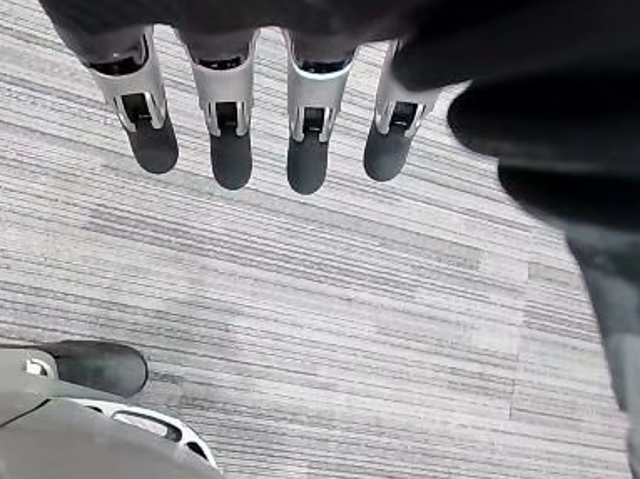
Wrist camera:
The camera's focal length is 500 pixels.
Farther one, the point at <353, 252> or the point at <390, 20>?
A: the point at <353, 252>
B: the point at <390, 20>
A
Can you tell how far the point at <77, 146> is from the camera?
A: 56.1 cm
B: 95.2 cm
A
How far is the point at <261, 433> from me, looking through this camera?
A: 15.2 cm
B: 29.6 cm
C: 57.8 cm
C
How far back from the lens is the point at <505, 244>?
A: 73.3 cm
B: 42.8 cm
A
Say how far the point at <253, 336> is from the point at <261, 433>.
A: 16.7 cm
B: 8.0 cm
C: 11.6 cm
C
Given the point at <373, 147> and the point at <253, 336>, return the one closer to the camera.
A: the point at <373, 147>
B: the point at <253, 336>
A
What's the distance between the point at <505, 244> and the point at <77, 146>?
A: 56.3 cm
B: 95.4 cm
A
